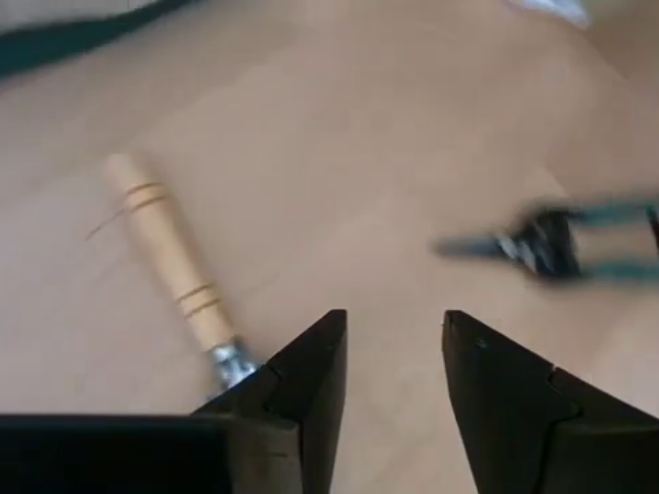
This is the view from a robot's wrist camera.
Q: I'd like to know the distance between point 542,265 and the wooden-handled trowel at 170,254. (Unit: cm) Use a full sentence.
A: Between point 542,265 and the wooden-handled trowel at 170,254, the distance is 18.7 cm.
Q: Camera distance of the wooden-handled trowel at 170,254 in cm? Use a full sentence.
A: The camera is separated from the wooden-handled trowel at 170,254 by 19.9 cm.
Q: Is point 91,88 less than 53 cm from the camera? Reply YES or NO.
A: YES.
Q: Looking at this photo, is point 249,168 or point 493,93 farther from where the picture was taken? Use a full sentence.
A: Between point 249,168 and point 493,93, the one lying at greater depth is point 493,93.
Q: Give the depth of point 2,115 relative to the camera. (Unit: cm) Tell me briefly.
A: The picture puts point 2,115 at a depth of 20.5 cm.
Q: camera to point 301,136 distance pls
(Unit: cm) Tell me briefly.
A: Point 301,136 has a depth from the camera of 23.1 cm.
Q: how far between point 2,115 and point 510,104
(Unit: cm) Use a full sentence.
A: The real-world distance between point 2,115 and point 510,104 is approximately 26.3 cm.
